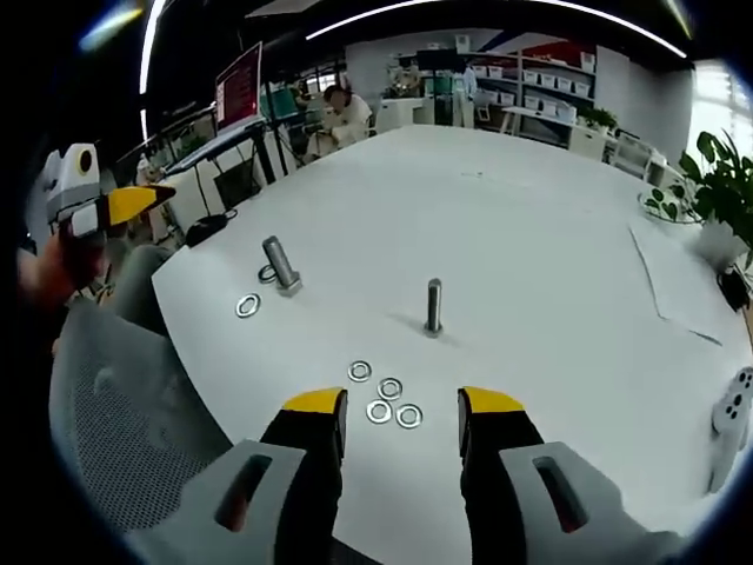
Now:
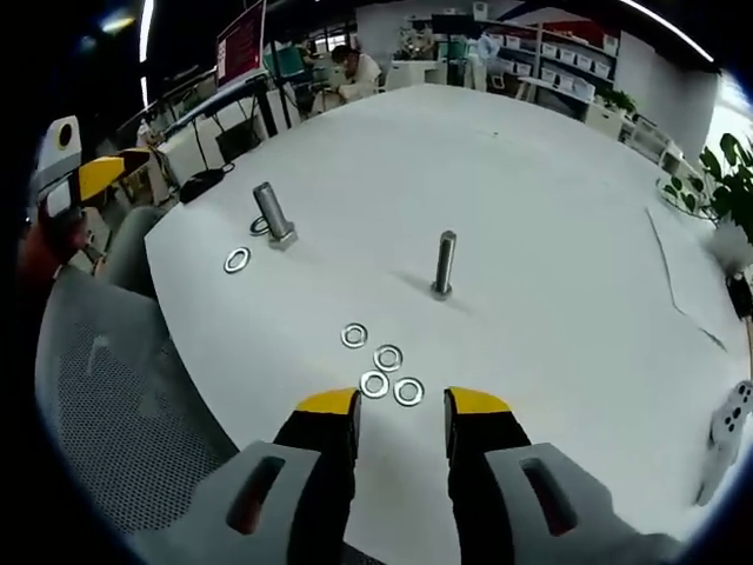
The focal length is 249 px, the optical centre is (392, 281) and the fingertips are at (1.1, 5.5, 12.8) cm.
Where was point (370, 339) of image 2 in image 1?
[373, 374]
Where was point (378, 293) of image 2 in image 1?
[378, 334]
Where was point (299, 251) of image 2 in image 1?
[304, 297]
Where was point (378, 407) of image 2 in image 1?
[382, 431]
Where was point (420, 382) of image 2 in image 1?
[418, 407]
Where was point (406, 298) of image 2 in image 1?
[402, 337]
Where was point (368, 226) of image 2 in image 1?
[366, 273]
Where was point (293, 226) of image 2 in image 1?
[299, 275]
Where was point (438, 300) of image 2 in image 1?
[430, 337]
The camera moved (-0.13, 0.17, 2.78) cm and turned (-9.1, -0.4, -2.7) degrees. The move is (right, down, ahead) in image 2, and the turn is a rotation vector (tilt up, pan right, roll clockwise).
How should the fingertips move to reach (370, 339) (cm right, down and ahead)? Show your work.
In image 1: (373, 374)
Lens distortion: small
Corrected for the turn = (373, 374) rotated by (9.1, 0.4, 2.7) degrees = (372, 330)
Parallax in y = 330 − 339 = -9 px, too small to triangulate
Depth by eye ≈ 17.0 cm
Right of the camera = (x − centre x) × depth / focal length = (370 − 392) × 17.0 / 249 = -1.5 cm
Down from the camera = (y − centre y) × depth / focal length = (339 − 281) × 17.0 / 249 = 4.0 cm
Offset = (right, down, depth) − fingertips = (-1.5, 4.0, 17.0) − (1.1, 5.5, 12.8) = (-2.6, -1.5, 4.2) cm
Between the fingers? no
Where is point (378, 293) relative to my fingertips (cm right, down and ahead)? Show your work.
In image 1: (378, 334)
Lens distortion: small
Corrected for the turn = (378, 334) rotated by (9.1, 0.4, 2.7) degrees = (379, 293)
Parallax in x = 379 − 378 = 1 px, too small to triangulate
Depth by eye ≈ 19.4 cm
Right of the camera = (x − centre x) × depth / focal length = (378 − 392) × 19.4 / 249 = -1.1 cm
Down from the camera = (y − centre y) × depth / focal length = (293 − 281) × 19.4 / 249 = 0.9 cm
Offset = (right, down, depth) − fingertips = (-1.1, 0.9, 19.4) − (1.1, 5.5, 12.8) = (-2.2, -4.6, 6.6) cm
Between the fingers? no
